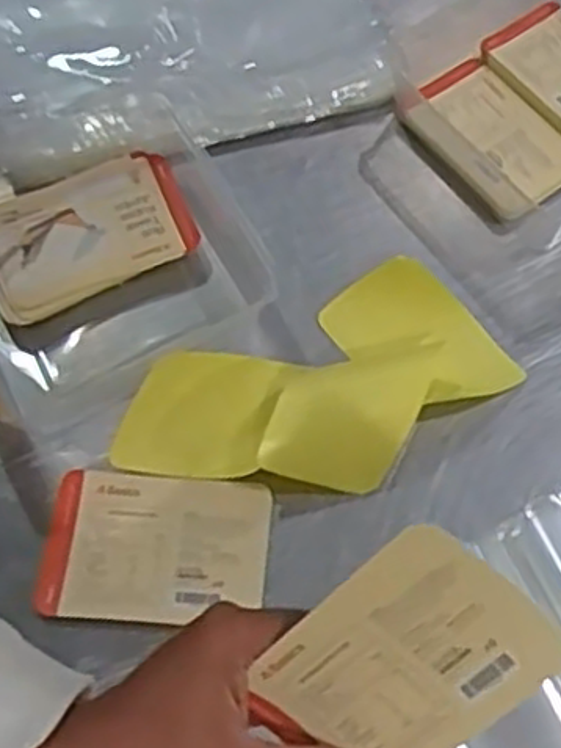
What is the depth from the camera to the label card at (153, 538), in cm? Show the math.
Edges: (45, 541), (268, 559)
Actual size parallel to the image plane ≈ 13.4 cm
Apparent size = sqrt((268 - 45)^2 + (559 - 541)^2) = 224 px
Focal length ≈ 970 px
Depth = focal length * actual size / apparent size = 970 * 13.4 / 224 = 58.0 cm
